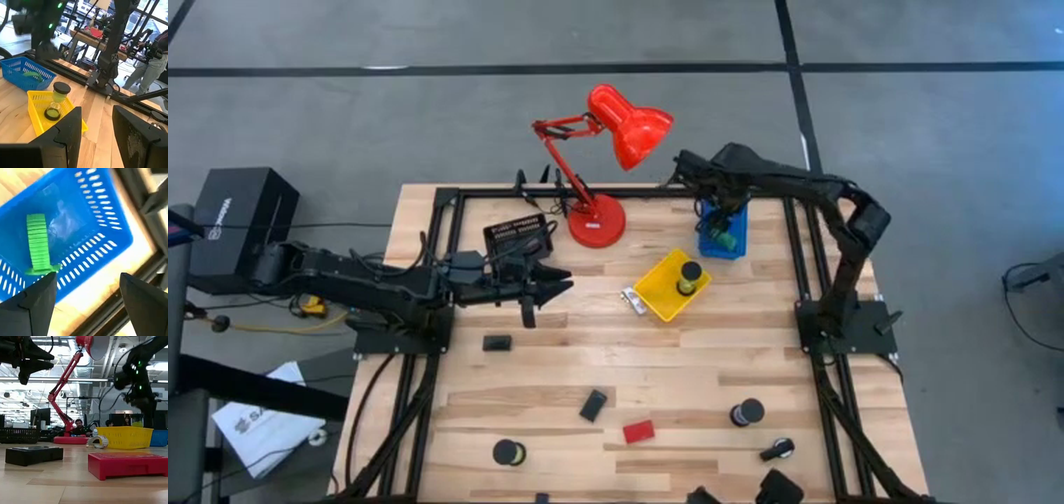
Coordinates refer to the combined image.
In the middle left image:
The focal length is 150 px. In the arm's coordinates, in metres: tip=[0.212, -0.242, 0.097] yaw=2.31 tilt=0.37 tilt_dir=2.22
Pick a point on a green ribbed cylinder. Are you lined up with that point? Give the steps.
Green ribbed cylinder: at (37, 242)
Where the gripper would land: (53, 239)
Error right in the picture ≈ -0.027 m
Error up in the picture ≈ 0.009 m
Picture right, in the arm's axes = (cos(yaw), sin(yaw)) = (cos(2.31), sin(2.31)) = (-0.674, 0.739)
Picture up, in the arm's axes = (-sin(yaw), cos(yaw)) = (-0.739, -0.674)
Move = error right * picture right + error up * picture up = -0.027 * (-0.674, 0.739) + 0.009 * (-0.739, -0.674) = (0.012, -0.026) m
Target = tip + move = (0.212, -0.242) + (0.012, -0.026) = (0.224, -0.268) m
Distance to move = sqrt(0.012^2 + (-0.026)^2) = 0.029 m
Lined up (within 0.02 m)? 0.029 >= 0.02, so no
